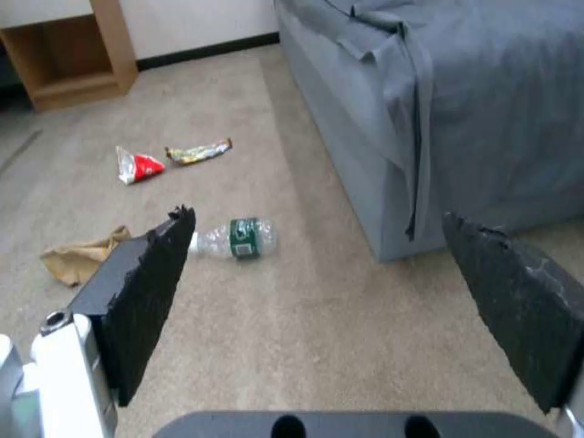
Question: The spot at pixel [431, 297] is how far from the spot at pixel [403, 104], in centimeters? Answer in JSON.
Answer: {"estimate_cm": 27.4}

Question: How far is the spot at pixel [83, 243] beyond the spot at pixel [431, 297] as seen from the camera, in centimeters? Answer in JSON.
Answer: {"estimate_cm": 20.3}

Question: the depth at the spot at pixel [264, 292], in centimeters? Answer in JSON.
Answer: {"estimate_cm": 55.7}

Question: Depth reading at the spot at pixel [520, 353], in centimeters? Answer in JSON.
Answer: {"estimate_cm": 8.5}

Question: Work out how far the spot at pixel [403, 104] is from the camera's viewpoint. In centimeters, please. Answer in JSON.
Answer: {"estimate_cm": 36.6}

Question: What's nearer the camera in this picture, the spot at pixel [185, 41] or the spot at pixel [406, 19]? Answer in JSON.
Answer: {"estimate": "spot at pixel [406, 19]"}

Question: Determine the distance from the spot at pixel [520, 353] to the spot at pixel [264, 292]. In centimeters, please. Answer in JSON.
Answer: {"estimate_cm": 49.2}

